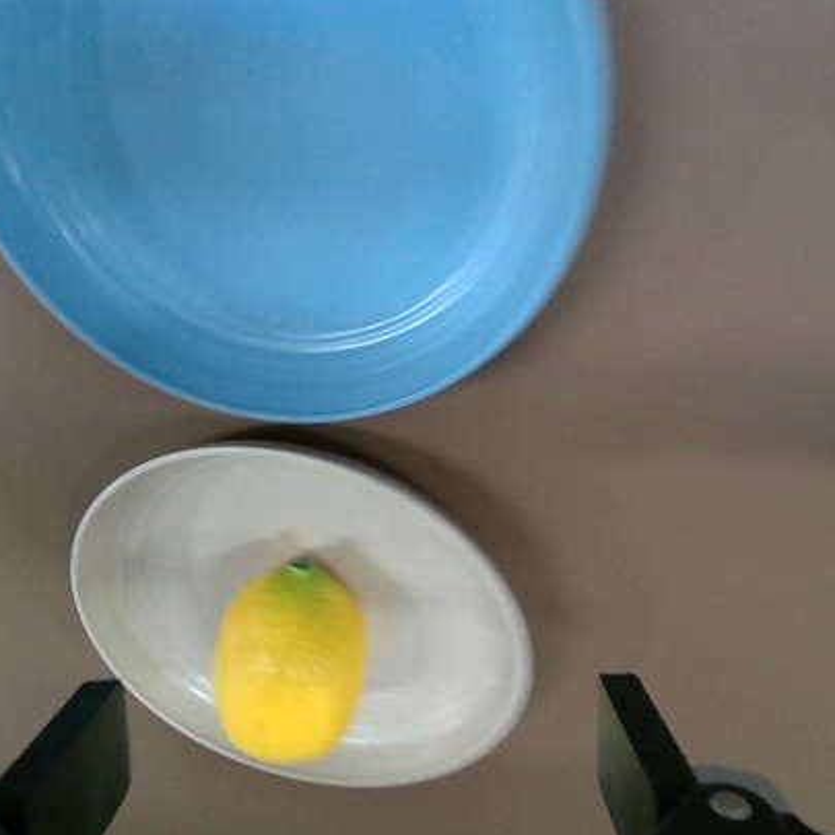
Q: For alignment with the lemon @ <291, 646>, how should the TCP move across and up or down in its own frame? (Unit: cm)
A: left: 3.5 cm and down: 5.0 cm
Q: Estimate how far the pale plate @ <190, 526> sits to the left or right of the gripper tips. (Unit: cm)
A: left: 8.3 cm
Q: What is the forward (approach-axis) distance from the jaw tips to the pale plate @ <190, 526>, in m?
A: about 0.171 m
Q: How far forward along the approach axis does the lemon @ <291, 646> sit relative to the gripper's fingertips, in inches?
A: about 5.2 in
